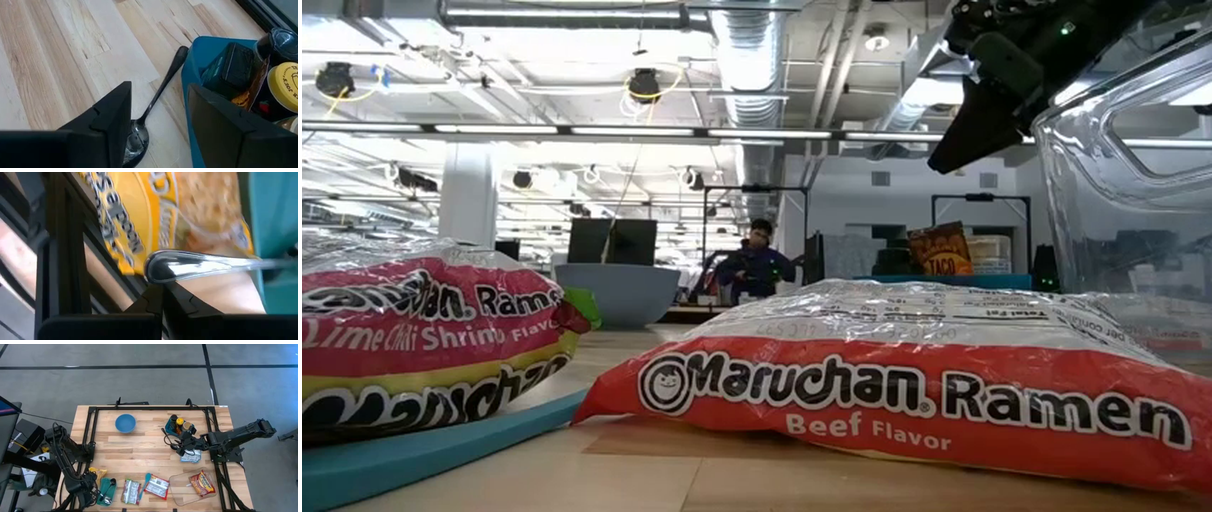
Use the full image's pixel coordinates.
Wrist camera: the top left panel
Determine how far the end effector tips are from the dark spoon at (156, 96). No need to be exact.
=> Close to 17 centimeters.
